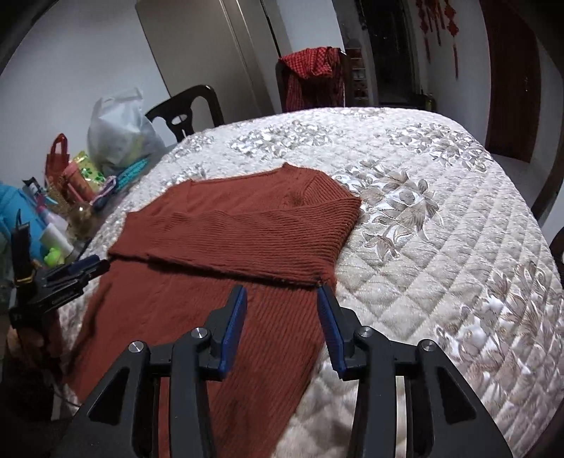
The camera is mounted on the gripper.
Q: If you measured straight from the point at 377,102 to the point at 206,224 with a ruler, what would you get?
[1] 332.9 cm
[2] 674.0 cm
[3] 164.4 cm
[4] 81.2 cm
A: 1
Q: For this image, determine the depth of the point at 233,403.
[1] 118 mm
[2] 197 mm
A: 1
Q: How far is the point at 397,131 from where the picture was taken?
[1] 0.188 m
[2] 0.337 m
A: 2
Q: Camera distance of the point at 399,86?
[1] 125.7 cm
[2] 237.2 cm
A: 2
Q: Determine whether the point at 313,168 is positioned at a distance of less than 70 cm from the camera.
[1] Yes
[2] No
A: 1
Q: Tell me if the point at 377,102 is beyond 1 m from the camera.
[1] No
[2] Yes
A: 2
